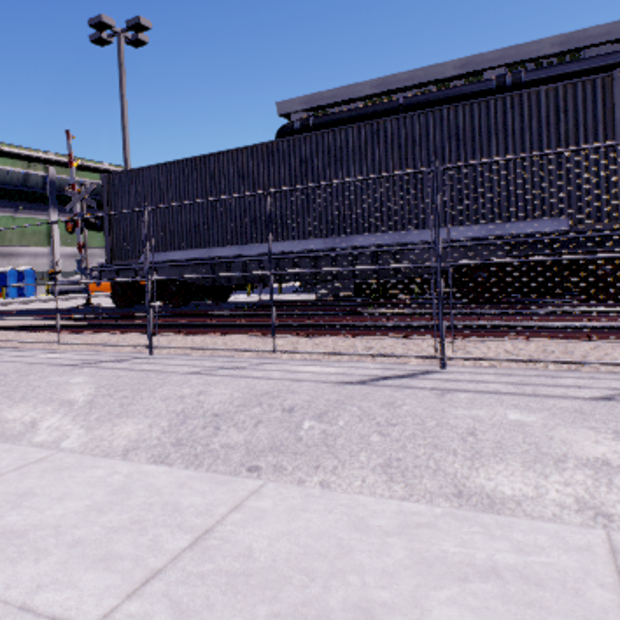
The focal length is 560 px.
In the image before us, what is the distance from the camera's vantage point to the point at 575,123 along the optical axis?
10.6m

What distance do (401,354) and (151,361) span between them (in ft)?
11.2

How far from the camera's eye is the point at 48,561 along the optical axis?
1945 mm

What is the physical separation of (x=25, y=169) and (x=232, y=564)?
195 feet

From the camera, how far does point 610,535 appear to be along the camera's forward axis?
2.24 m

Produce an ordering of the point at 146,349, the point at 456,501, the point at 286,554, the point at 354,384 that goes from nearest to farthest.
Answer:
1. the point at 286,554
2. the point at 456,501
3. the point at 354,384
4. the point at 146,349

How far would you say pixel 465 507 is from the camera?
351cm

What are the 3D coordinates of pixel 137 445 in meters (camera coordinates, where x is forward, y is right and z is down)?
(4.63, -1.48, 1.15)

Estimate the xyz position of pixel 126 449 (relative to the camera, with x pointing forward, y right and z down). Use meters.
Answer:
(4.61, -1.56, 1.18)

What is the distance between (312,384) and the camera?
5810 mm

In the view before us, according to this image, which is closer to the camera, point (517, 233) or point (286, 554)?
point (286, 554)

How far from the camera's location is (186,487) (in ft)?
8.69

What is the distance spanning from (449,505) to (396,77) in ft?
92.9

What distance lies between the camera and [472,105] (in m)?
11.2

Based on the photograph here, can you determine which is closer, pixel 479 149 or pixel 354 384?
pixel 354 384

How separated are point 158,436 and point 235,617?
3250 millimetres

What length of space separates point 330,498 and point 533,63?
1136 inches

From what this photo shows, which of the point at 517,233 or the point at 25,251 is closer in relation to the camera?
the point at 517,233

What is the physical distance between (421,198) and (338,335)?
193 inches

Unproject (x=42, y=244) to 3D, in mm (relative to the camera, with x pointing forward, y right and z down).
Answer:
(54126, -27640, -6790)

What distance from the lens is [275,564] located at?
1967 millimetres

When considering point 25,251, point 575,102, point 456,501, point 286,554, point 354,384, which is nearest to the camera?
point 286,554

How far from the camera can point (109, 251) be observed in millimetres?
15394
